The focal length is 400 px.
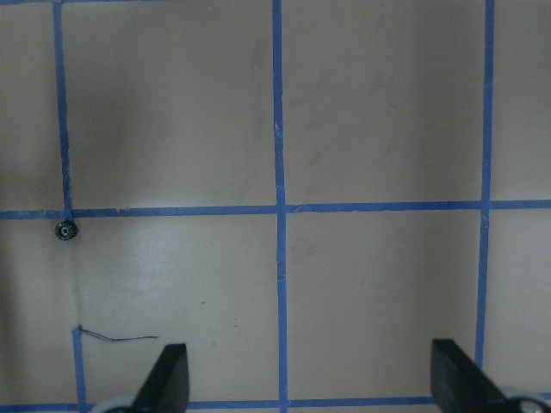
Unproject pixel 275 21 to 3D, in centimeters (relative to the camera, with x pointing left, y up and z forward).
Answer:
(0.2, 20.4, 44.1)

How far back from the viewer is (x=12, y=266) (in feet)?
1.536

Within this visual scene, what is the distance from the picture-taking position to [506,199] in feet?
1.524

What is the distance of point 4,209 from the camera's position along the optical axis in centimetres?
46.1

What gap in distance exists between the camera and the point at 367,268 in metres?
0.472

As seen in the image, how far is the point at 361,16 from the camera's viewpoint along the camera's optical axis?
441 millimetres

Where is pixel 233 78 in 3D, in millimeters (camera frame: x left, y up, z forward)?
(49, 143, 447)

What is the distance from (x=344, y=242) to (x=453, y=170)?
0.149m

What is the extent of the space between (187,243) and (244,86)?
19.1cm

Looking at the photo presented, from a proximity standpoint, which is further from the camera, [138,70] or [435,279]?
[435,279]

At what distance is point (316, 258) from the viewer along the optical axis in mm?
470

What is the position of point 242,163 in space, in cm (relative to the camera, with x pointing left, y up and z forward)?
(4.0, 4.9, 45.8)

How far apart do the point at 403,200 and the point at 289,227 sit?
135mm

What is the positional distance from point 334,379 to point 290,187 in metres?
0.241

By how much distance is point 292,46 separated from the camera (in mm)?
444

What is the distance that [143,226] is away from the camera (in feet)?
1.524

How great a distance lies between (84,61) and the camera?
1.456 ft

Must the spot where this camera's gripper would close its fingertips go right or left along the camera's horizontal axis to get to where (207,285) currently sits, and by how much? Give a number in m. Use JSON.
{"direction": "left", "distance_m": 0.094}

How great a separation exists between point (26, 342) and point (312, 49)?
48.1cm

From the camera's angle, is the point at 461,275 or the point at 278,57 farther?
the point at 461,275

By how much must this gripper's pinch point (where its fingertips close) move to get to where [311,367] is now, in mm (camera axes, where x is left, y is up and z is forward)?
(-29, -138, 325)

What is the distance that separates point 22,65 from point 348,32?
14.33 inches

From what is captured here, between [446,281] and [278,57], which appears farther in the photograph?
[446,281]

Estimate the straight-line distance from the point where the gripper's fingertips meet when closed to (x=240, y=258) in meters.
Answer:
0.314

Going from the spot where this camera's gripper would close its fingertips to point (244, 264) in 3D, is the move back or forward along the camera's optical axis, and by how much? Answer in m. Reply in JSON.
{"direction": "forward", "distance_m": 0.310}
